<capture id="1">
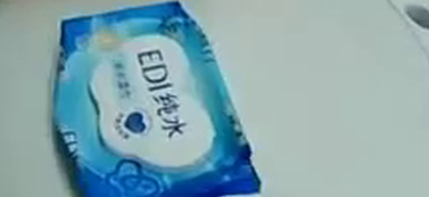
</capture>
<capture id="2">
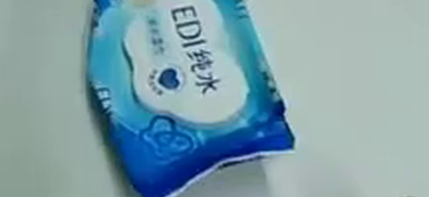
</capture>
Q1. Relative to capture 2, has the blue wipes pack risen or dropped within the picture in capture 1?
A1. dropped

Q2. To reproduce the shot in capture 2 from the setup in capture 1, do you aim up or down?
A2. down

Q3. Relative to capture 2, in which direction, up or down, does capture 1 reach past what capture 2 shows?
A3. up

